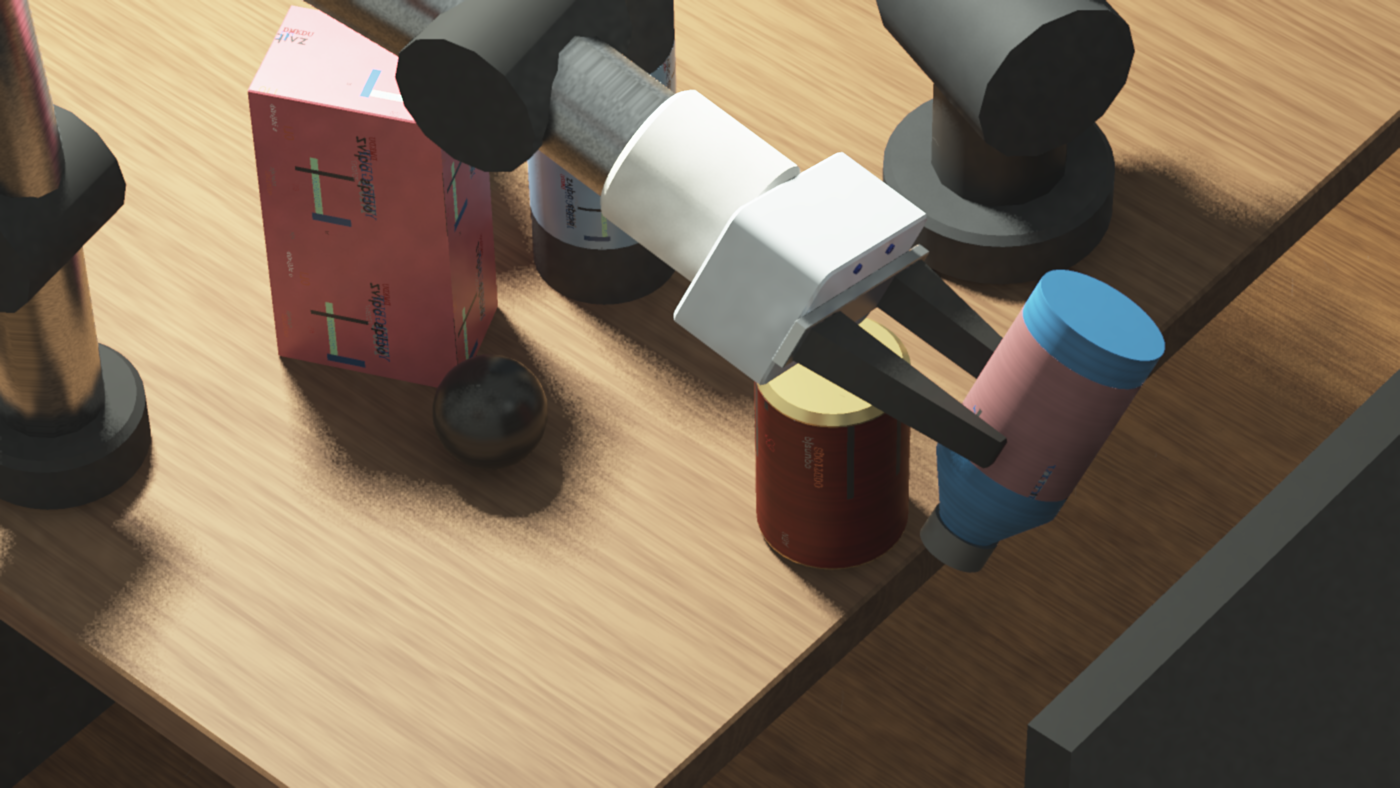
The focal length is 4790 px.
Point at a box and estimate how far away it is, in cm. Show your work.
Pixel: (364, 213)
Edges: (261, 208), (489, 181)
Apparent size = √((489 − 261)² + (208 − 181)²) = 230 px
Actual size ≈ 11.3 cm
Depth = focal length × actual size ÷ apparent size = 4790 × 11.3 ÷ 230 = 235.3 cm
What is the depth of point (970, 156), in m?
2.41
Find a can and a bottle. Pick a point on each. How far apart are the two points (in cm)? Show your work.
Can: pixel (829, 468), depth ≈ 225.2 cm
Bottle: pixel (1042, 413), depth ≈ 191.3 cm
Gap in the image plane ≈ 8.1 cm
Depth gap = 225.2 − 191.3 = 33.9 cm
Total distance = √(gap in the image plane² + depth gap²) = √(8.1² + 33.9²) = 34.9 cm
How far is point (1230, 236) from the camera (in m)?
2.46
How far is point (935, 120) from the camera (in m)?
2.42
